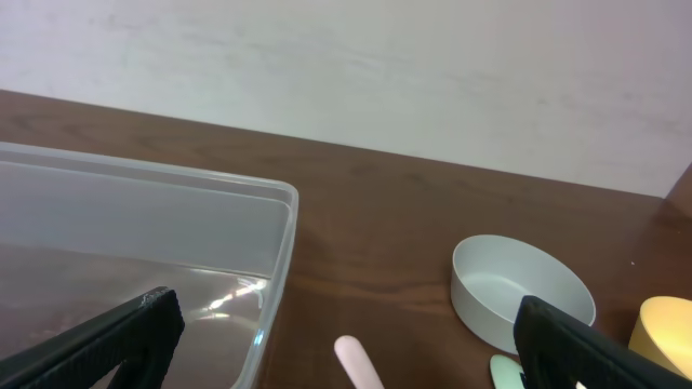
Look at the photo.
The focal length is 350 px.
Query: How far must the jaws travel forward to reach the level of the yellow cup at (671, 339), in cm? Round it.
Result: 16 centimeters along the approach axis.
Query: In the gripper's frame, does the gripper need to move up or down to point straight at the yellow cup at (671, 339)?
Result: In gripper coordinates, pointing straight at the yellow cup at (671, 339) requires the gripper to move down.
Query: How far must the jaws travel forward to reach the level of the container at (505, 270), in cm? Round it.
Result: 23 centimeters along the approach axis.
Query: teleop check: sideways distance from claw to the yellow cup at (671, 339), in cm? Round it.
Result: Roughly 30 centimeters right for the yellow cup at (671, 339).
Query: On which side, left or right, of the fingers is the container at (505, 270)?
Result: I'd say right.
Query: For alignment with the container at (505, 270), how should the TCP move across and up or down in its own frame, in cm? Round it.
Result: The sideways and vertical offset from the gripper's axis to the container at (505, 270) is 17 centimeters right and 15 centimeters down.
